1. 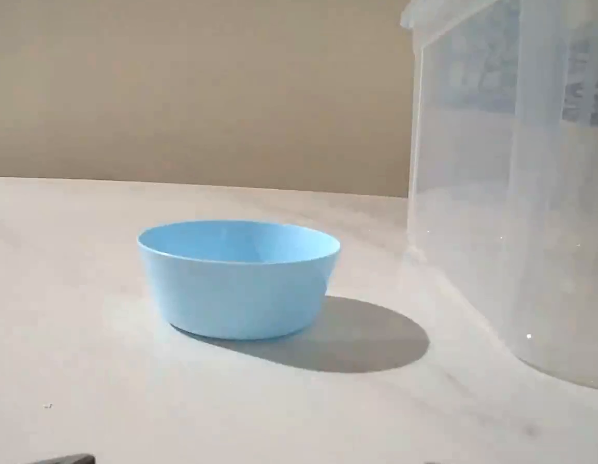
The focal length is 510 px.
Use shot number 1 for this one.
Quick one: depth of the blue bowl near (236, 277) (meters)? 0.244
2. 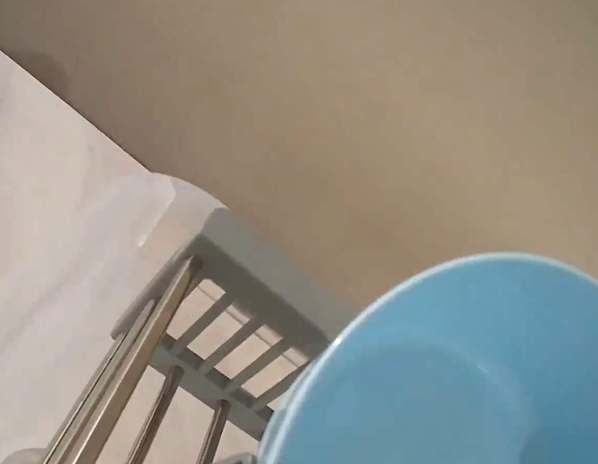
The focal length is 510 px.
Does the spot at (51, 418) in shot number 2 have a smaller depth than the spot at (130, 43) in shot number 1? yes
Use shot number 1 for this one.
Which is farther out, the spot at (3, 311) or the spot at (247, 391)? spot at (3, 311)
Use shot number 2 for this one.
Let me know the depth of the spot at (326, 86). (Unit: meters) 0.824
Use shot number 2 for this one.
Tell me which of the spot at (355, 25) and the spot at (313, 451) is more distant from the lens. spot at (355, 25)
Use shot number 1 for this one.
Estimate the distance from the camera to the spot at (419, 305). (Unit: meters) 0.353
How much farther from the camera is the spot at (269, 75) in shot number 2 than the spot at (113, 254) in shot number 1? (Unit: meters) 0.391
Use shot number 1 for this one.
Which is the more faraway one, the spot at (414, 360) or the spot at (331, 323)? spot at (331, 323)
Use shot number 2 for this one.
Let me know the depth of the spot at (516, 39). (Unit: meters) 0.763
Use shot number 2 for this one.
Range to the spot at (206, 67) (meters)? 0.822
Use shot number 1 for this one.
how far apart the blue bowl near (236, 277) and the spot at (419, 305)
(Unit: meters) 0.161
